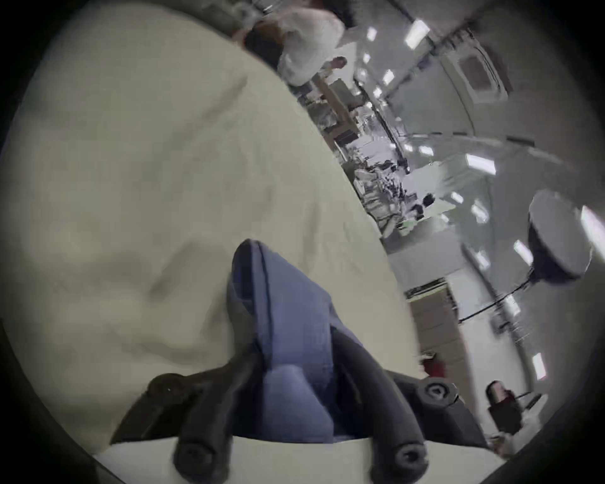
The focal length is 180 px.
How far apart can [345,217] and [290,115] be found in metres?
0.349

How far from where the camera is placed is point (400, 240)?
335.0 cm

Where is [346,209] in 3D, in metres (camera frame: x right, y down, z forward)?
(0.127, -0.097, 0.505)

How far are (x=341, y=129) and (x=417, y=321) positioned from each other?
1818 mm

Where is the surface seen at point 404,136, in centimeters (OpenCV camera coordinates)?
(480.2, -504.2, 666.0)

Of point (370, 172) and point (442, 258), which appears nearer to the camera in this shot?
point (442, 258)

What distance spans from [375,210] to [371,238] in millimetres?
3225

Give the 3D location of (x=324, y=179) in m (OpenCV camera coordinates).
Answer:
(0.054, -0.157, 0.428)

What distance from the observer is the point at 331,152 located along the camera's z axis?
84.3cm

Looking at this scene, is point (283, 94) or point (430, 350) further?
point (430, 350)

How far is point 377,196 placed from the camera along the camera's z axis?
3.825 meters

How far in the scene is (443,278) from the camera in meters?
3.864

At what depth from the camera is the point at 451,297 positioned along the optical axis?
10.744 ft

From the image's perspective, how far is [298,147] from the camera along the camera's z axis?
0.356m

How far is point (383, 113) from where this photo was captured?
651.7cm

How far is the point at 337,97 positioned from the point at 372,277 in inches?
65.26

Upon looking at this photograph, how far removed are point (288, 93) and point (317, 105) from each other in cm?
159.7

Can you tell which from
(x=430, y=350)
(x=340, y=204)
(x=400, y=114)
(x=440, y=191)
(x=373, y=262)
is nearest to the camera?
(x=340, y=204)

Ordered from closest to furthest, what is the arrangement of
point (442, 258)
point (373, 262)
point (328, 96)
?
point (373, 262), point (328, 96), point (442, 258)

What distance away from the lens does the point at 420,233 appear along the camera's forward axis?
3.102 meters

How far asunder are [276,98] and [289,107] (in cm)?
11.0

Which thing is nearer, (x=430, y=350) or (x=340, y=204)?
(x=340, y=204)

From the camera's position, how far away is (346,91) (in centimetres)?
148.3
